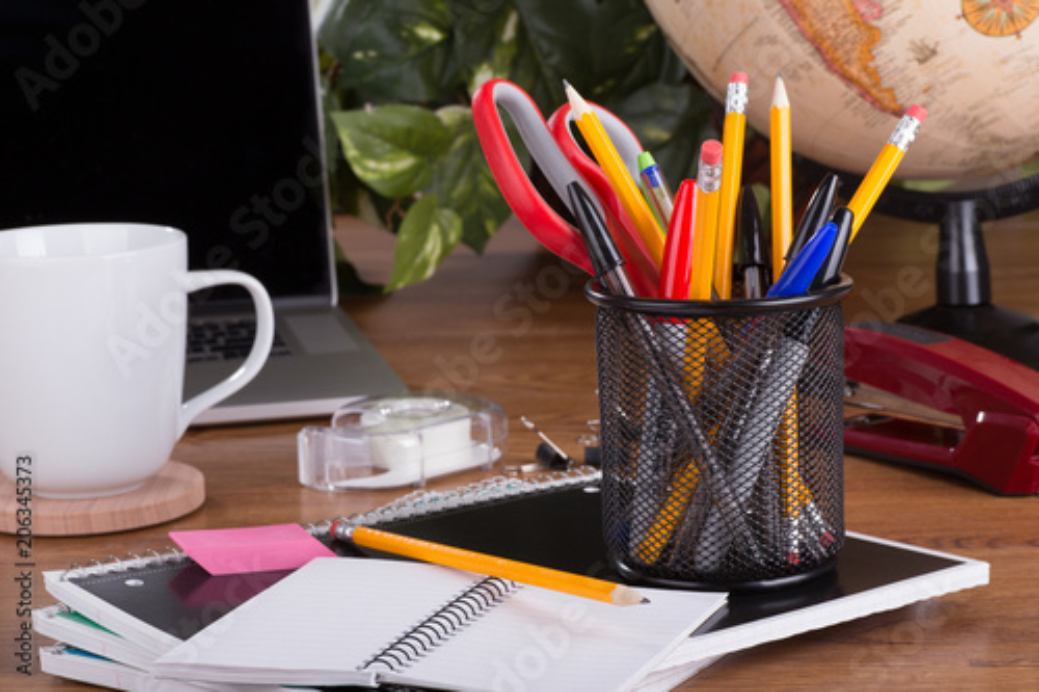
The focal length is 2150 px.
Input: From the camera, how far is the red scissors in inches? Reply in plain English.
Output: The z-distance from the camera to the red scissors is 30.2 inches.
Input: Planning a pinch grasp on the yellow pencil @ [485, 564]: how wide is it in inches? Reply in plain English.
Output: A gripper closing on the yellow pencil @ [485, 564] needs an opening of about 0.2 inches.
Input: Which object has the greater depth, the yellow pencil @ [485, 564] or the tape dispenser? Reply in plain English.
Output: Between the yellow pencil @ [485, 564] and the tape dispenser, the object deeper in the scene is the tape dispenser.
